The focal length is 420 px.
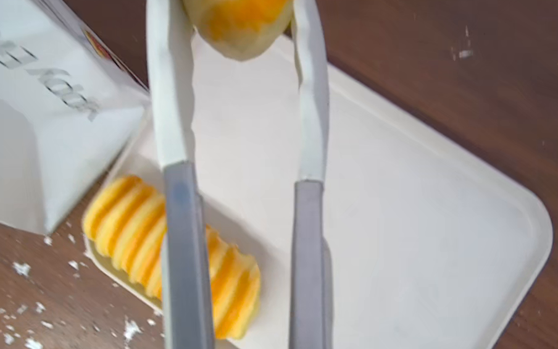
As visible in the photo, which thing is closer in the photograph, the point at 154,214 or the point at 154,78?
the point at 154,78

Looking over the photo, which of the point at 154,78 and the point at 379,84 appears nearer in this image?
the point at 154,78

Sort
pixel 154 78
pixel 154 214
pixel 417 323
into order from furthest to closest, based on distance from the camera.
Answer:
pixel 417 323, pixel 154 214, pixel 154 78

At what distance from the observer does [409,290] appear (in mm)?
327

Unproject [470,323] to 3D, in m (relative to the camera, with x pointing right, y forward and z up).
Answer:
(0.141, 0.318, -0.106)

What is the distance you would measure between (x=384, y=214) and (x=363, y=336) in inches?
3.57

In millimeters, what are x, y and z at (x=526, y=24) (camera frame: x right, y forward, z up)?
(194, 375, 108)

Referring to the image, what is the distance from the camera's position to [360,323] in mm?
323

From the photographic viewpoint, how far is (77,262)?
326 mm

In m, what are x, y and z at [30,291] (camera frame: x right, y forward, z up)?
(-0.205, 0.314, -0.090)

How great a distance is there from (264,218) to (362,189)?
8.0cm

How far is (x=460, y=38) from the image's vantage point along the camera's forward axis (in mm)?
368

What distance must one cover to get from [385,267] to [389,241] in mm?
19

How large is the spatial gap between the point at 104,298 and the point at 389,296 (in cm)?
22.8

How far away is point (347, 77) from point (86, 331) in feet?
0.93

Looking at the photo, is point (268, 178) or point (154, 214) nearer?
point (154, 214)

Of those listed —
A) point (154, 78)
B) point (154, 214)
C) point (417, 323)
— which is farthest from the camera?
point (417, 323)

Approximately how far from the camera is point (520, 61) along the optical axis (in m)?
0.37

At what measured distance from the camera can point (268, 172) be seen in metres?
0.34

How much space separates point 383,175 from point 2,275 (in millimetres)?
320

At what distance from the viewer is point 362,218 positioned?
33.8 centimetres

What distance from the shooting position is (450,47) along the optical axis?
0.36 m

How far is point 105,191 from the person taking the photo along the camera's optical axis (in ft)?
0.90
